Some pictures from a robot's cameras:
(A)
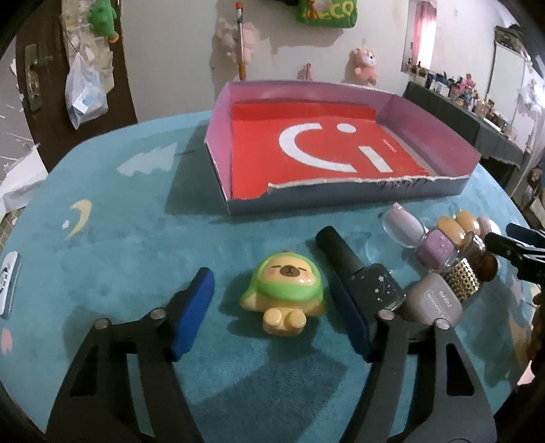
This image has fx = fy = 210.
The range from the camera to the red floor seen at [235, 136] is 26.9 centimeters.
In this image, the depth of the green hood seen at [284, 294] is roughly 9.6 centimeters.
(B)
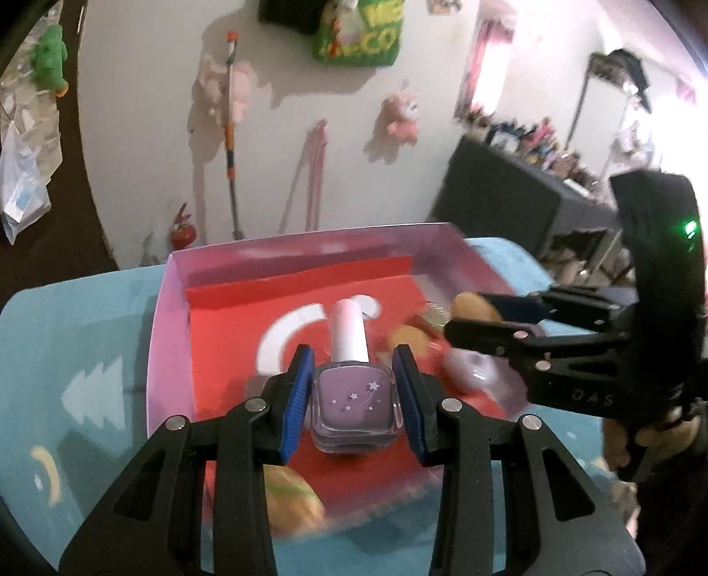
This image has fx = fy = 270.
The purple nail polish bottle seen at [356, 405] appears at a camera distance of 10.5 centimeters.
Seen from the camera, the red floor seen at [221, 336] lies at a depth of 23.3 centimeters.
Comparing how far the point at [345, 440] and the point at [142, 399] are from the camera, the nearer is the point at [345, 440].
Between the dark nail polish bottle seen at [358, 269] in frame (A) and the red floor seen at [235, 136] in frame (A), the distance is 23.0 centimeters.
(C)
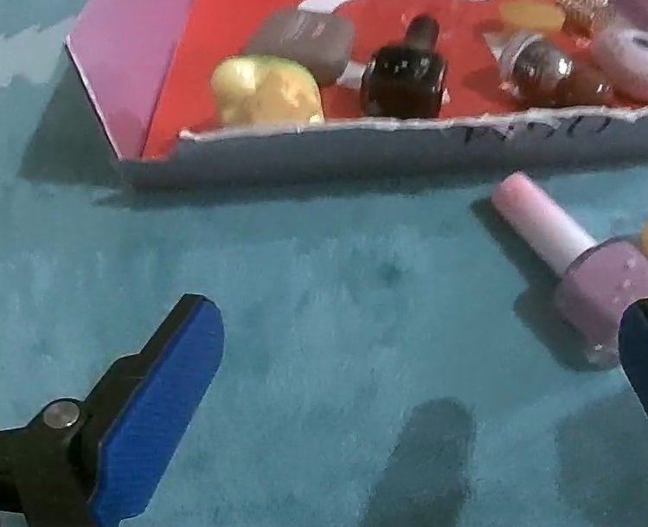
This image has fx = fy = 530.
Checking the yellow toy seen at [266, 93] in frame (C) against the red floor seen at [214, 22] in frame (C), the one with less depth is the yellow toy.
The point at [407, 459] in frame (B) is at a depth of 17.7 centimeters.
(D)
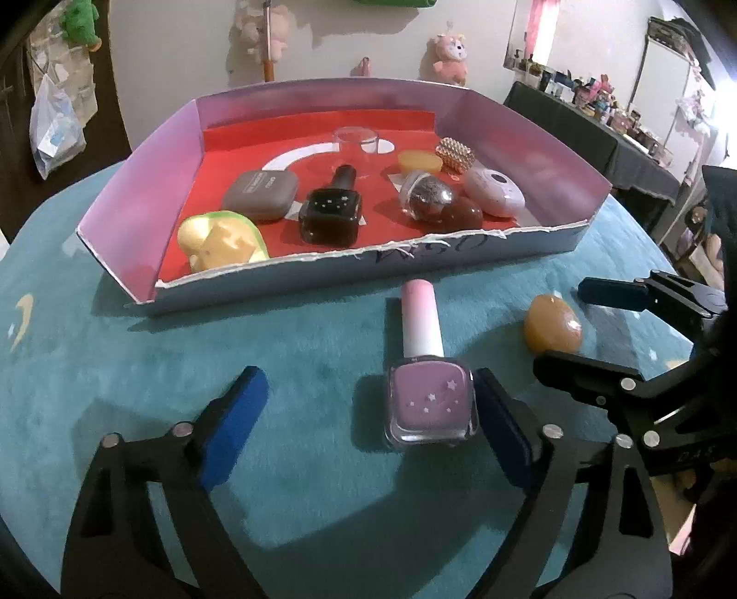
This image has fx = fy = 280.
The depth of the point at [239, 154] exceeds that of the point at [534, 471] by 18.2 centimeters.
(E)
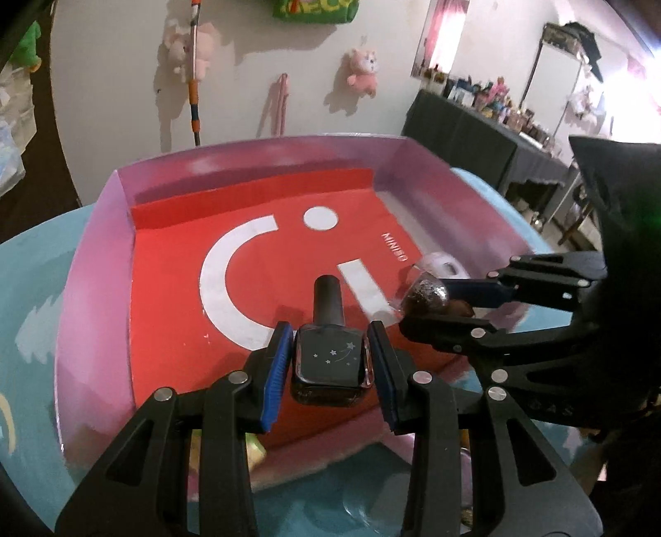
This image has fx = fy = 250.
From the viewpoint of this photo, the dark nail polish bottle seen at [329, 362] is 10.3 centimeters away.
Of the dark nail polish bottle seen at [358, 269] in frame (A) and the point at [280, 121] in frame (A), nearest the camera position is the dark nail polish bottle seen at [358, 269] in frame (A).
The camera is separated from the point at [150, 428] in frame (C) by 8.7 centimeters.
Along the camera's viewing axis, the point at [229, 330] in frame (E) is 15.6 centimeters out.
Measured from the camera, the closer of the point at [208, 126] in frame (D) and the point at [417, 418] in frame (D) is the point at [417, 418] in frame (D).
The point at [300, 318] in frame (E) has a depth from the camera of 17.2 centimeters.
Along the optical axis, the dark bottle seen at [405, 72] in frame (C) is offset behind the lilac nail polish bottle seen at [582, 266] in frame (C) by 5.6 centimeters.
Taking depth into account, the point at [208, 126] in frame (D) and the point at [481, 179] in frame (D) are 26.8 centimeters apart.
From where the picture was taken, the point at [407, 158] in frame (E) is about 27.6 centimeters away.
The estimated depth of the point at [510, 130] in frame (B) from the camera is 119.1 centimeters.
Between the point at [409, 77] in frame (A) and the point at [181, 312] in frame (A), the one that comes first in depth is the point at [181, 312] in frame (A).
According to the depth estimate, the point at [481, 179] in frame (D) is 18.8 centimeters from the camera.
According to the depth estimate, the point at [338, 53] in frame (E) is 86.3 centimeters from the camera.
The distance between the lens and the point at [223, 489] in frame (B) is 4.3 centimeters.
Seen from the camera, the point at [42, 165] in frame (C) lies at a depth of 21.3 centimeters.
